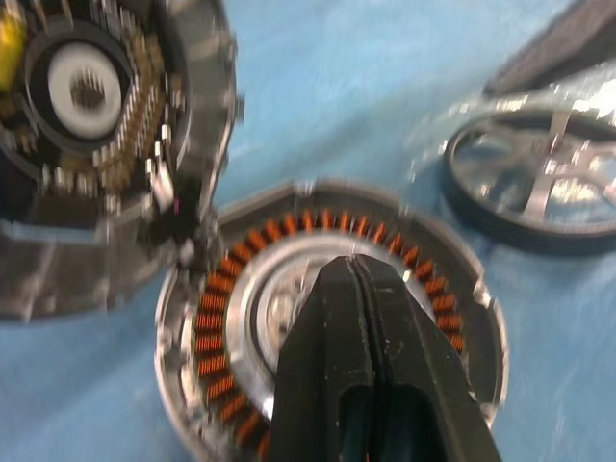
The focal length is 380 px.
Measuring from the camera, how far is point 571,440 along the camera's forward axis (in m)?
0.12

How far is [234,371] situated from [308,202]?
0.06 m

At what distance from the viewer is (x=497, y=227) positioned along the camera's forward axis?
0.474 feet

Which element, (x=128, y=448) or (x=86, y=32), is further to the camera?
(x=128, y=448)

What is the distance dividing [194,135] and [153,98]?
15mm

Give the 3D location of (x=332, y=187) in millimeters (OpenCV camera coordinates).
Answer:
(9, -16, 127)

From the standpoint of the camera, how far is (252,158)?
0.570ft

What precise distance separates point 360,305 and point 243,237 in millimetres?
60

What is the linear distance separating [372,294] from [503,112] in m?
0.15

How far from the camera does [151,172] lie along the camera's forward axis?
3.71 inches

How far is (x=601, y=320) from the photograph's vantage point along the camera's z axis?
0.476ft

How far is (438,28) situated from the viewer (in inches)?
9.98

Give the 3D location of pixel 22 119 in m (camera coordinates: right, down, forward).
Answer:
(-0.050, -0.020, 0.066)

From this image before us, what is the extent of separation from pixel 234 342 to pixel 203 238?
0.102 feet

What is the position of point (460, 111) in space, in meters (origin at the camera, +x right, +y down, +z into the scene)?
(0.086, -0.069, 0.208)

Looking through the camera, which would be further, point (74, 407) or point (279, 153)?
point (279, 153)

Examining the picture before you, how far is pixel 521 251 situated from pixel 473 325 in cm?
5.2

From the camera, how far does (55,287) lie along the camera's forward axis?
7.3 centimetres

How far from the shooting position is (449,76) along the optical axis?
22.5 cm

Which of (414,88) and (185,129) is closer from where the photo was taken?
(185,129)

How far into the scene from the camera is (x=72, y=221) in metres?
0.08

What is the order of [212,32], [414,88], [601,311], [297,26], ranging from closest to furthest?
[212,32]
[601,311]
[414,88]
[297,26]

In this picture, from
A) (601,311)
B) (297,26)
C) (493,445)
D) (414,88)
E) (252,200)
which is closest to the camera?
(493,445)
